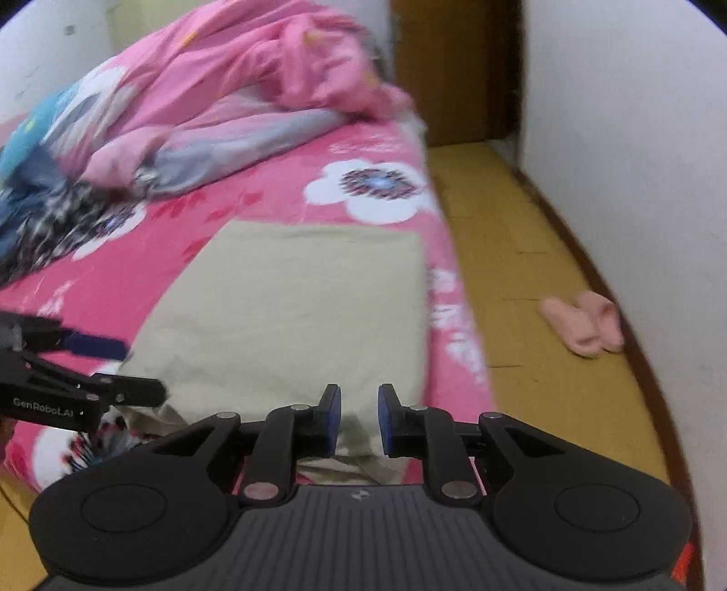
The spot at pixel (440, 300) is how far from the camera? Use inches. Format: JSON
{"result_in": 10.3}

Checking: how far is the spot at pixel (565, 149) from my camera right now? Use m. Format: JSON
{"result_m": 1.065}

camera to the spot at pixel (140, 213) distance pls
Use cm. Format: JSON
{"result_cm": 50.4}

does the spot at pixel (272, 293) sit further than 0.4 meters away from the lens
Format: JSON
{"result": false}

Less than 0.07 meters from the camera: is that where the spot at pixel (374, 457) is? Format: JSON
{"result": false}

